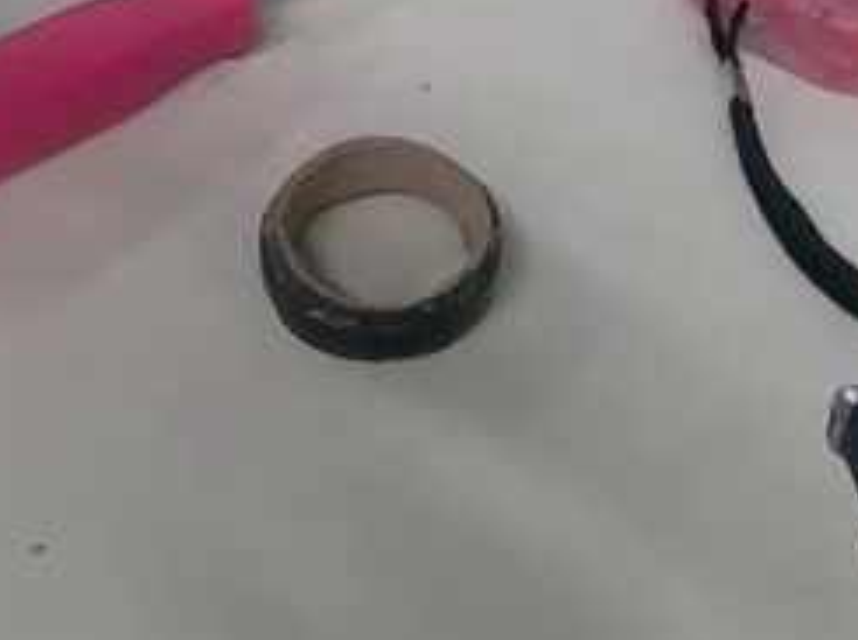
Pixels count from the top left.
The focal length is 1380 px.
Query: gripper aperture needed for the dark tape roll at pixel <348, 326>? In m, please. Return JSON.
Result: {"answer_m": 0.043}
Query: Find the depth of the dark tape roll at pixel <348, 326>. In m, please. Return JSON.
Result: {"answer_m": 0.243}
